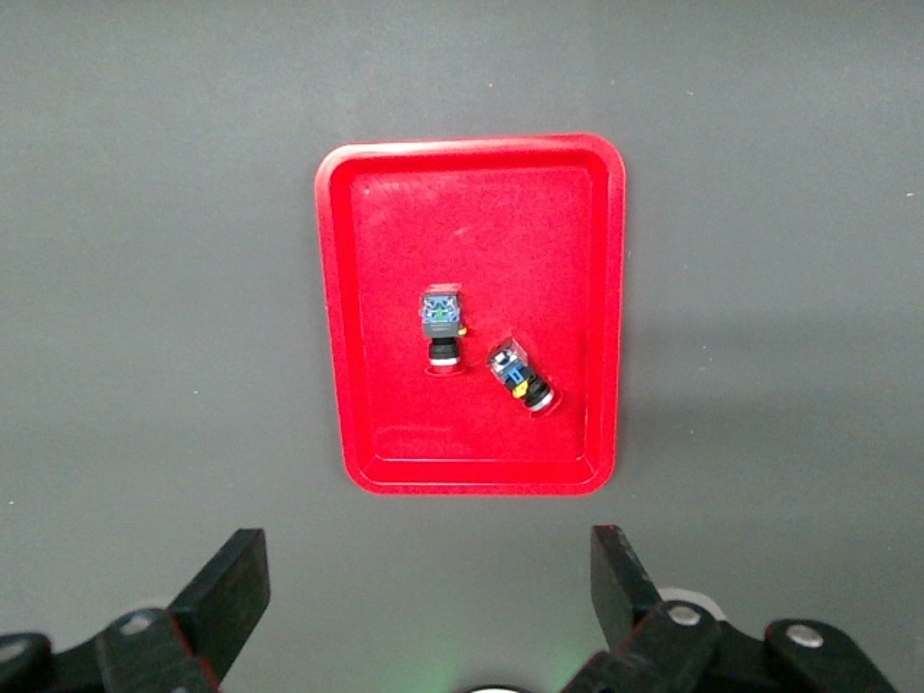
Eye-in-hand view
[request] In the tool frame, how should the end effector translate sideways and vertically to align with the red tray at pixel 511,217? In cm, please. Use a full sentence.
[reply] The gripper should go 5 centimeters to the right and 15 centimeters up.
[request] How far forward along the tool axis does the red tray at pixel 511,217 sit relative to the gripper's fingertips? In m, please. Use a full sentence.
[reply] In the gripper's forward direction, the gap from the tips to the red tray at pixel 511,217 measures 0.36 meters.
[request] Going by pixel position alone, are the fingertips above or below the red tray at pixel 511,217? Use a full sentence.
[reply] In the photo, the fingertips are below the red tray at pixel 511,217.
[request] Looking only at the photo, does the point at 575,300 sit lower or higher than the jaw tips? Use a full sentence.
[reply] In the photo, the point at 575,300 appears higher than the jaw tips.
